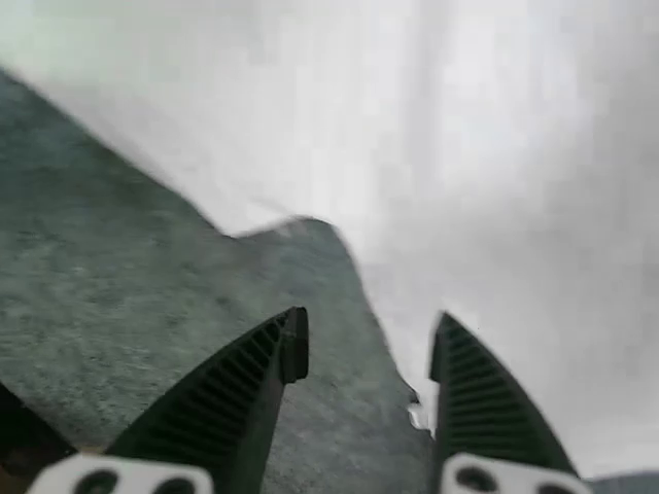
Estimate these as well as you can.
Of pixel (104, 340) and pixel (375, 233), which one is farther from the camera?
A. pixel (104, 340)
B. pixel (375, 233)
A. pixel (104, 340)
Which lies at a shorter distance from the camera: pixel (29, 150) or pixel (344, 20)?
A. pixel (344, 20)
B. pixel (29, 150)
A. pixel (344, 20)
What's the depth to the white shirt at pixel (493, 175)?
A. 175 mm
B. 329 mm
A. 175 mm
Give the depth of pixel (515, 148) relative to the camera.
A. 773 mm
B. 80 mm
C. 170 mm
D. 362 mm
C. 170 mm
